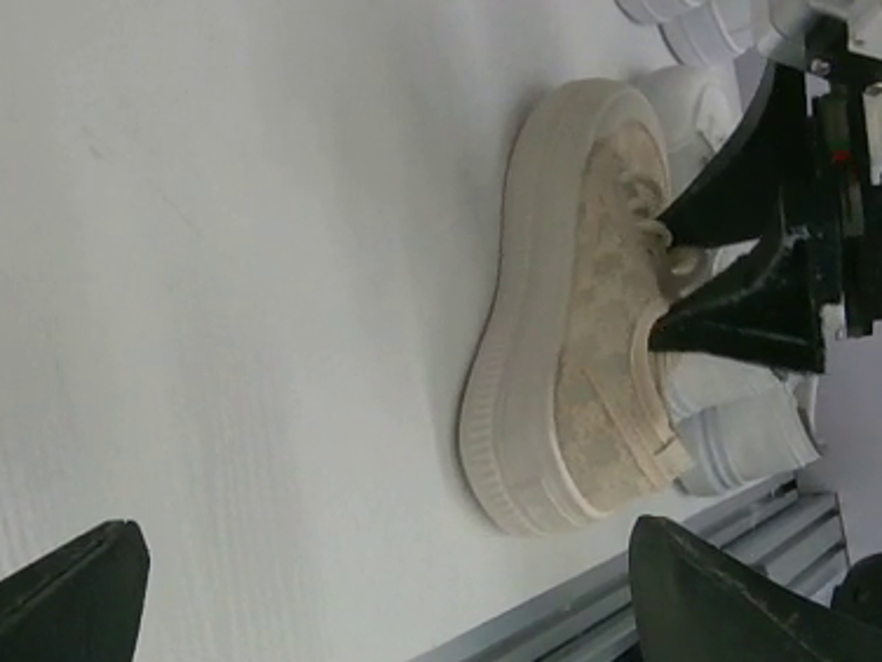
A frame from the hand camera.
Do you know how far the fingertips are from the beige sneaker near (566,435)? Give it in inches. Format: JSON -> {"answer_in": 9.0}
